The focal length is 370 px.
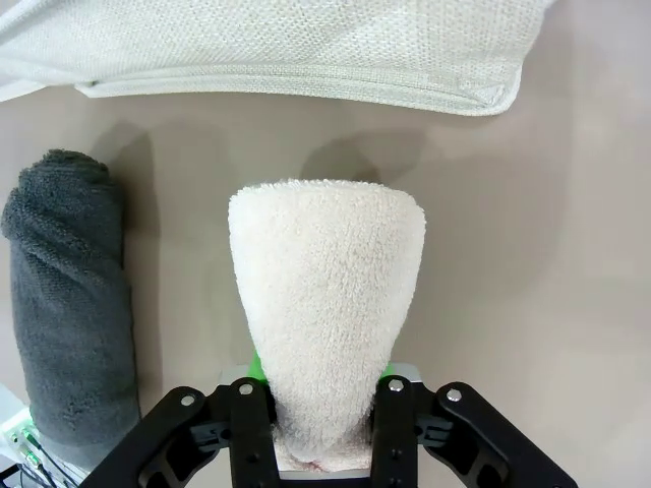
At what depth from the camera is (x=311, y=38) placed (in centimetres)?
10.2

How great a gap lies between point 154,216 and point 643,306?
0.950 feet

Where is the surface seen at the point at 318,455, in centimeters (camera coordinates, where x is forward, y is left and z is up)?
(10.9, 0.3, -6.8)

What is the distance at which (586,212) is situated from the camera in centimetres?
15.1

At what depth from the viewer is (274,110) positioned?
181 mm

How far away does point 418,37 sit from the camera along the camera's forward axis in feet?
0.295

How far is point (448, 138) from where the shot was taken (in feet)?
0.535

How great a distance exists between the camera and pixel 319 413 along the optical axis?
0.352 feet

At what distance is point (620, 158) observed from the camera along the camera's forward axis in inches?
5.57

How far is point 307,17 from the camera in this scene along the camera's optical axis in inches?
3.58

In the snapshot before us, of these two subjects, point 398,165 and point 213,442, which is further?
point 398,165

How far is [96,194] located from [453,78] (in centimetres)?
17.9

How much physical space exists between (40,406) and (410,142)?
0.261 metres

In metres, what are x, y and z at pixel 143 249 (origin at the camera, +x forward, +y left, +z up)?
(0.211, 0.114, 0.001)

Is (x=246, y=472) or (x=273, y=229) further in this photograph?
(x=273, y=229)

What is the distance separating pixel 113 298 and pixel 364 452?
0.157m

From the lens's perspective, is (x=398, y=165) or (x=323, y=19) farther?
(x=398, y=165)
